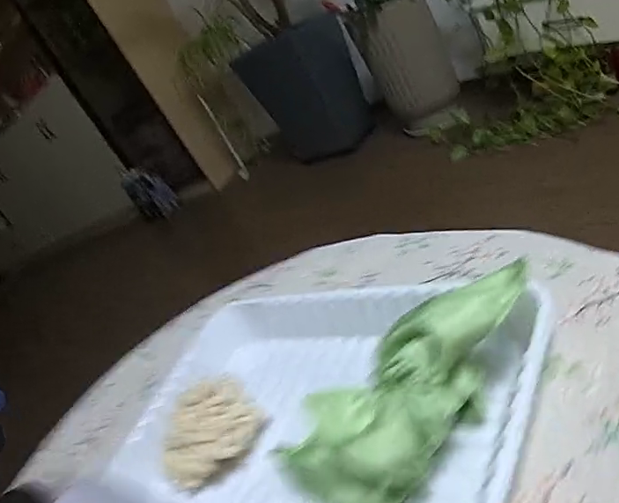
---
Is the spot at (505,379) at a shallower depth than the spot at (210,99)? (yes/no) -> Yes.
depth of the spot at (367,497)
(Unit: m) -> Around 0.24 meters.
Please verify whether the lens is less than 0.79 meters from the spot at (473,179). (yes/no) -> No.
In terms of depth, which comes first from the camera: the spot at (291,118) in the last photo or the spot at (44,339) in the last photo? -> The spot at (291,118) in the last photo.
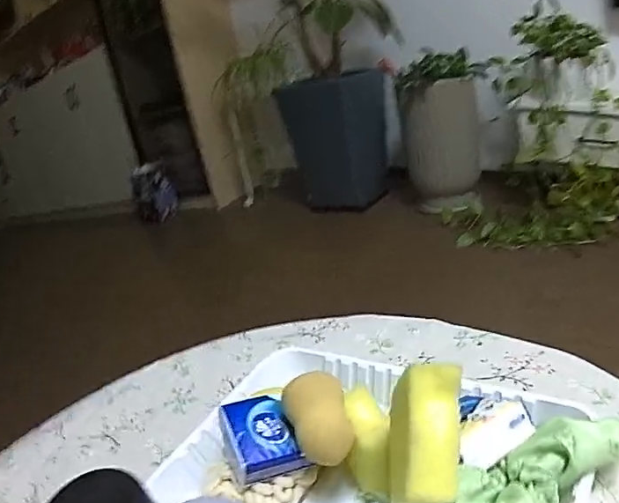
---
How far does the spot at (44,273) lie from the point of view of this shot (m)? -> Around 2.60 meters.
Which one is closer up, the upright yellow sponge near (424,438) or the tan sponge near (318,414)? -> The upright yellow sponge.
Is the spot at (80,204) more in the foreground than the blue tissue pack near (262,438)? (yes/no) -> No.
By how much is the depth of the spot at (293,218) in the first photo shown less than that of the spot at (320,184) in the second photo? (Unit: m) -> 0.30 meters.
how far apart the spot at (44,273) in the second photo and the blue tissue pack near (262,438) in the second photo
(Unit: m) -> Around 2.65 meters.
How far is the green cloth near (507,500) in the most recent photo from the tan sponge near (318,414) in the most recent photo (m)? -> Around 0.12 meters.
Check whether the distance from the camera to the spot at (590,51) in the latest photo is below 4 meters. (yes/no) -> Yes.
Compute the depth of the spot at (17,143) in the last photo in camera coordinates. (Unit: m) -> Around 3.43 meters.
